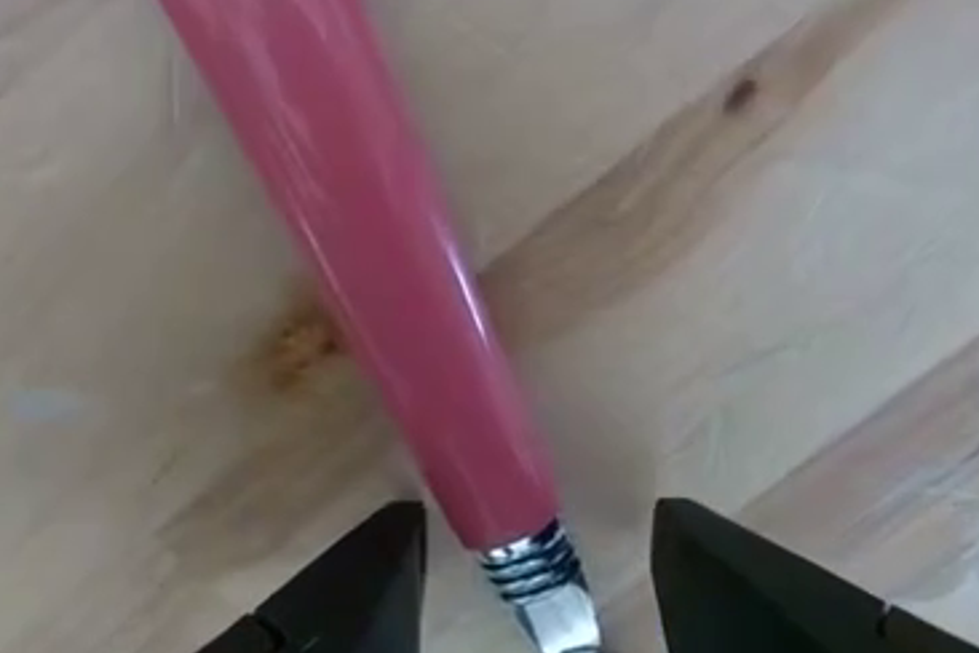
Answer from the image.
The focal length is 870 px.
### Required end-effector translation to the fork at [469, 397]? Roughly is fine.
Left 0 inches; up 1 inch; back 1 inch

